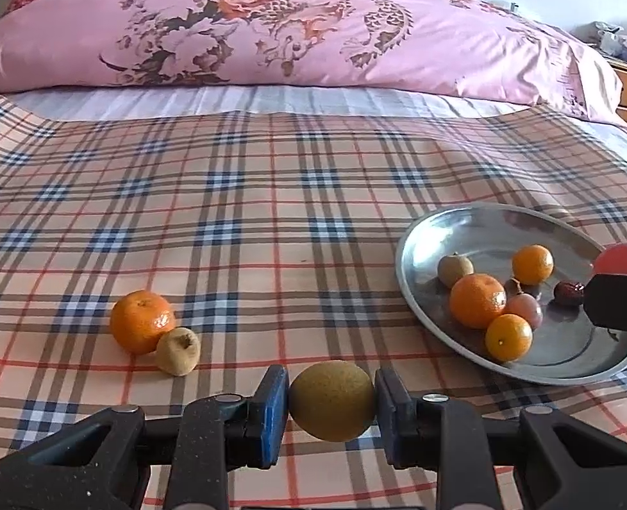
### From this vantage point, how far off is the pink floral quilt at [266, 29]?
78.7 centimetres

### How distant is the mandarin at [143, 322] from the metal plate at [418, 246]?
21.9 centimetres

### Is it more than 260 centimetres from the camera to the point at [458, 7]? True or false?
False

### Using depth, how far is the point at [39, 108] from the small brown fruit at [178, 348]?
67.4 centimetres

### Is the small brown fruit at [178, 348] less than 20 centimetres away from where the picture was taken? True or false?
False

